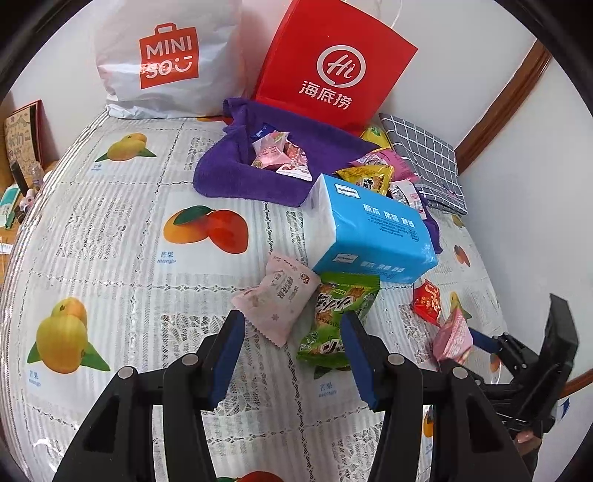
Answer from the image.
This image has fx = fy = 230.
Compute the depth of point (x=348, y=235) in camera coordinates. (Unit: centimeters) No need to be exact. It's roughly 19 cm from the lens.
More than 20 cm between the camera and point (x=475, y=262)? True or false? true
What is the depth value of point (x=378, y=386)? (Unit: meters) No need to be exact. 0.06 m.
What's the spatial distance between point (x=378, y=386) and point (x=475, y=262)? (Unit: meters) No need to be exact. About 0.54 m, straight-line.
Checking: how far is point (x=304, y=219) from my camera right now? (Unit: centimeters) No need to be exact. Point (x=304, y=219) sits about 25 cm away.
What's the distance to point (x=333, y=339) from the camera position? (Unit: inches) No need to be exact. Close to 6 in.
